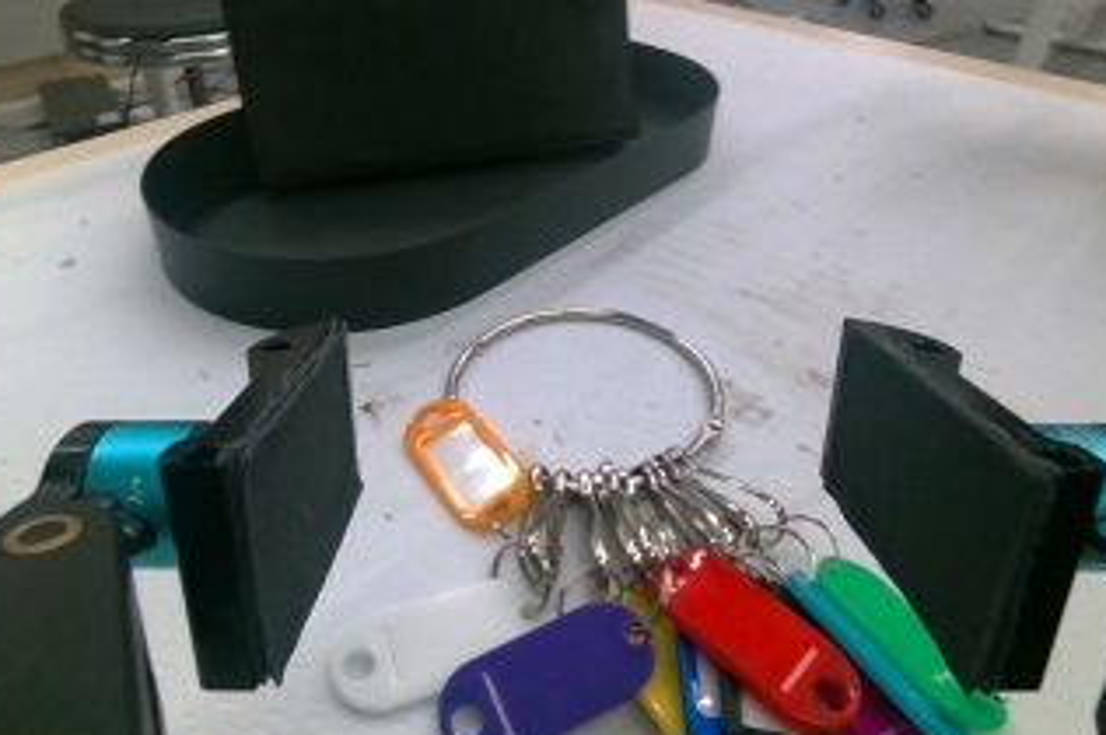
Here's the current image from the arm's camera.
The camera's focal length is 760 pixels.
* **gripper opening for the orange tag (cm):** 2.2
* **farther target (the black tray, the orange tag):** black tray
